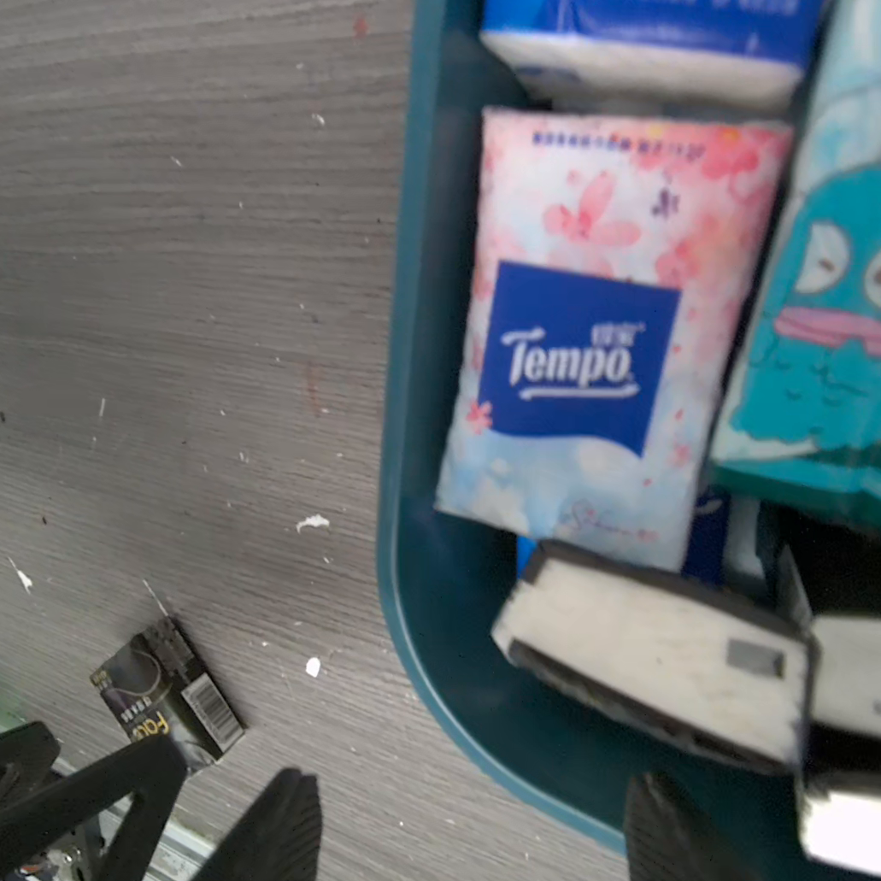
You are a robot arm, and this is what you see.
Query: Which border of the image, left or right, is farther from the blue packet @ (652, 21)?
Result: Left.
Query: Pulling the pink-white Tempo packet @ (588, 342) toward the side edge of the photo it's farthest from: right or left?
Result: Left.
Query: Suppose the picture is shown in a mirror. Does the pink-white Tempo packet @ (588, 342) then appear on the right?
Result: No.
